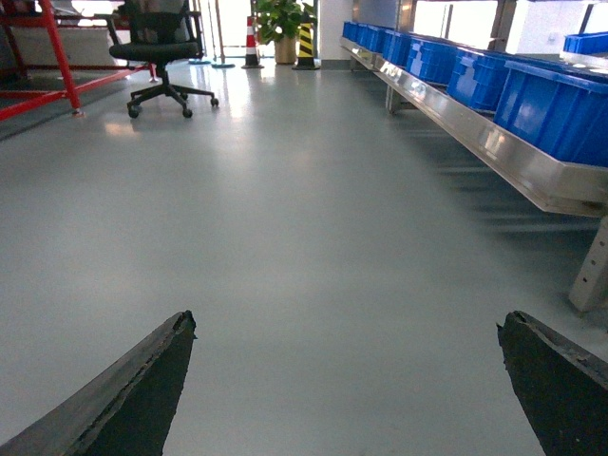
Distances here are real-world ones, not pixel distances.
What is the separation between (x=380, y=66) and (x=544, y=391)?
8.142 ft

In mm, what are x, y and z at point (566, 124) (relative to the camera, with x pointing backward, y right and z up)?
(-803, 547, 236)

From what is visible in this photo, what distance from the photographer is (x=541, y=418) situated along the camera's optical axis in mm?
84

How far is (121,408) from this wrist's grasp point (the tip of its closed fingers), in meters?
0.055

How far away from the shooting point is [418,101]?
1613 mm

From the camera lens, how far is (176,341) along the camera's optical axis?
0.091 metres

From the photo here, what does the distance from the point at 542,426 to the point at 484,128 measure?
3.746 feet

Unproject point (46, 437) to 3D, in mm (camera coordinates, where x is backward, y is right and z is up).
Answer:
(-63, -44, -34)

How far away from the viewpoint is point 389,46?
2170mm

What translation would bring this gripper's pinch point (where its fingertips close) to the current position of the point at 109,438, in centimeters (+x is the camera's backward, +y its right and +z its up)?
(3.2, -4.6, -1.5)

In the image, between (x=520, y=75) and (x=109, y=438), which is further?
(x=520, y=75)

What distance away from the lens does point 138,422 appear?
77 mm

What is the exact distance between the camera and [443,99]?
136.4 centimetres

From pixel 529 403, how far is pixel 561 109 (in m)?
0.931

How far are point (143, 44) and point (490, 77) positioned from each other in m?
2.395

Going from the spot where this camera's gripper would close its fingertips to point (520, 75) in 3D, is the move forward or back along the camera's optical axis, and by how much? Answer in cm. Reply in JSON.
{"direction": "forward", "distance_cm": 86.1}

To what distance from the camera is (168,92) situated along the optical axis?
8.757ft

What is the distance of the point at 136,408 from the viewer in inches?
3.01

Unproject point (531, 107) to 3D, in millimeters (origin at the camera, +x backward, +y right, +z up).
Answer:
(-918, 539, 311)

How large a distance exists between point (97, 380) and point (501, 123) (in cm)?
117.1

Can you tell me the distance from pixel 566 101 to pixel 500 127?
198 mm

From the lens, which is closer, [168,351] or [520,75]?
[168,351]

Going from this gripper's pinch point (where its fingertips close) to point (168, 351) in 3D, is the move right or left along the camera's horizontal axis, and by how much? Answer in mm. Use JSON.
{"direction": "left", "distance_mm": 42}

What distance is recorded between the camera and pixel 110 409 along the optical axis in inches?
2.72
